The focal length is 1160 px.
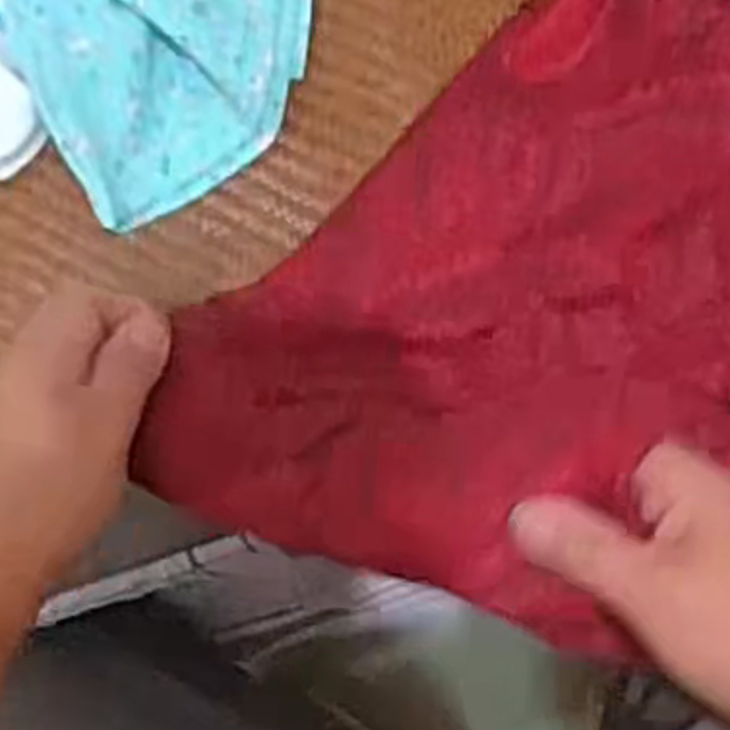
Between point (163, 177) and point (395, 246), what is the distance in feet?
0.448

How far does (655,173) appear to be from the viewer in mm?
527

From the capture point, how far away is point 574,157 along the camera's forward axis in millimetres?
529

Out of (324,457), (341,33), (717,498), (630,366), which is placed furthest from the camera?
(341,33)

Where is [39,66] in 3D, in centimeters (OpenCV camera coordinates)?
(-14.4, -13.1, 58.2)

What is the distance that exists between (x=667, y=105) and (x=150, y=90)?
239 millimetres

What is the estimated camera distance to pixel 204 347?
0.457 metres

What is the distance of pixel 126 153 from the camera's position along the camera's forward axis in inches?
23.13

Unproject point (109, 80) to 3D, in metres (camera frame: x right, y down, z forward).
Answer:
(-0.113, -0.126, 0.582)

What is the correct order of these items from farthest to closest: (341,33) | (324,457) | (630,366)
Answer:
(341,33) > (630,366) > (324,457)

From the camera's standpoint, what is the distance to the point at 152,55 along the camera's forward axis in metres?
0.585

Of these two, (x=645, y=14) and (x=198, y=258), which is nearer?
(x=645, y=14)

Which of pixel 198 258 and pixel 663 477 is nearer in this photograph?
pixel 663 477

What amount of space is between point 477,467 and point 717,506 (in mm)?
83

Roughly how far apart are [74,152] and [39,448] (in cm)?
22.7

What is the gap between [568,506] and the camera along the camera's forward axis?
38.0 cm

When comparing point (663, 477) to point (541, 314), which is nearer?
point (663, 477)

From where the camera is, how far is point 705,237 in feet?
1.724

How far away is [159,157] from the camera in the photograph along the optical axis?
59.2 cm

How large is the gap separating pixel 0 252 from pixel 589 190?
0.283 meters

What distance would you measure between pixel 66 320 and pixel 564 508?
191 mm

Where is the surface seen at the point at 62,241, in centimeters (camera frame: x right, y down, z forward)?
(-14.3, -5.6, 60.4)

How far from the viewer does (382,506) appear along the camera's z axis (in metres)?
0.408
